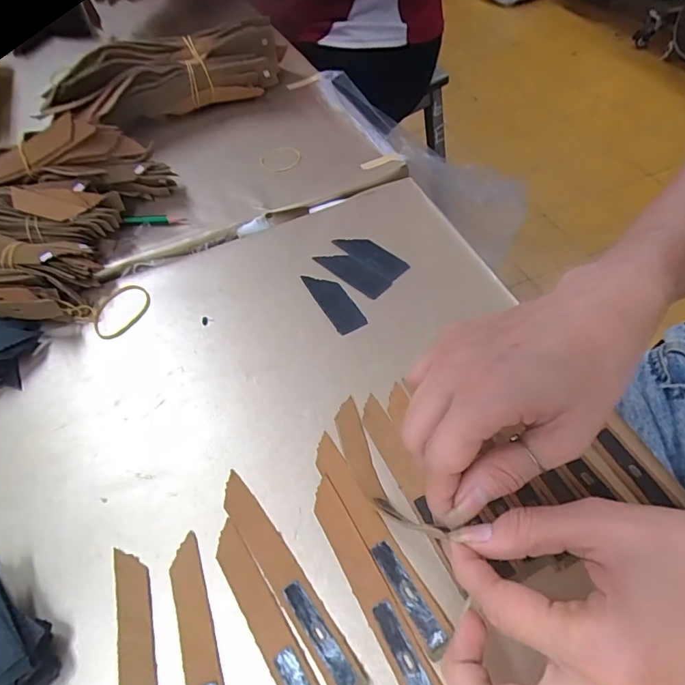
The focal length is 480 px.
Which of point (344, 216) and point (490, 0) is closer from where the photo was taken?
point (344, 216)

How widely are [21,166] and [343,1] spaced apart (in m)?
0.567

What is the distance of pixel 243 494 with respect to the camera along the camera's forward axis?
0.913 ft

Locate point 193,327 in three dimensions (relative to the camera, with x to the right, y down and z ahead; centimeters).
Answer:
(-11.0, -1.1, 35.4)

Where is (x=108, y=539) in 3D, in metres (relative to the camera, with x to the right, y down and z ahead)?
(-0.131, 0.110, 0.268)

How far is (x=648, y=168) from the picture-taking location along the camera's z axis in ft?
5.058

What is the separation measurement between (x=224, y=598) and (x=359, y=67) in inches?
31.43

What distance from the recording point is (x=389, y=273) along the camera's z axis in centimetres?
37.0

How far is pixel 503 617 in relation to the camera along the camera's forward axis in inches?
6.86

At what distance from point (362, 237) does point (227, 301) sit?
0.122 metres

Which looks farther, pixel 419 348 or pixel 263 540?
pixel 419 348

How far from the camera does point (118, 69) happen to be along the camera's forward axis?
1.520ft

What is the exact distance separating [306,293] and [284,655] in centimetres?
23.2

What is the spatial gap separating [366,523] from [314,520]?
29 mm

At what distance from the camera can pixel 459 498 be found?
0.212 metres

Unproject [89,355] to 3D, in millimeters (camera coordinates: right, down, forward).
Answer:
(-183, 10, 346)

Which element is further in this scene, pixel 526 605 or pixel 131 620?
pixel 131 620

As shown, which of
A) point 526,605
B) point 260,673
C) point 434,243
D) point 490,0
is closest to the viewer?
point 526,605

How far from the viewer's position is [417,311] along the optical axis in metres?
0.353

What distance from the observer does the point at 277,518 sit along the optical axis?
0.883ft

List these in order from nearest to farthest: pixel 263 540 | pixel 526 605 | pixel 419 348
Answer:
pixel 526 605 → pixel 263 540 → pixel 419 348

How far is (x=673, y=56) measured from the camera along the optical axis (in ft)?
5.745

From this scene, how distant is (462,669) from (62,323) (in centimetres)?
34.5
